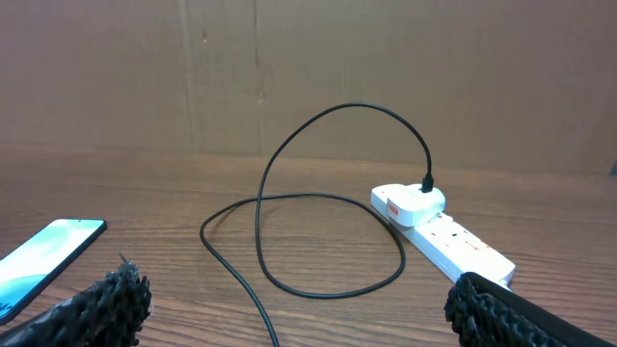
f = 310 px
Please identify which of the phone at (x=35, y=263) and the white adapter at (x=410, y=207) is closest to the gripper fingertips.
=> the white adapter
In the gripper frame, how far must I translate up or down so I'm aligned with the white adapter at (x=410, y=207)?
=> down 4.9 inches
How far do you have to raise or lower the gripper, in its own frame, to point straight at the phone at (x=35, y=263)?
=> down 6.6 inches
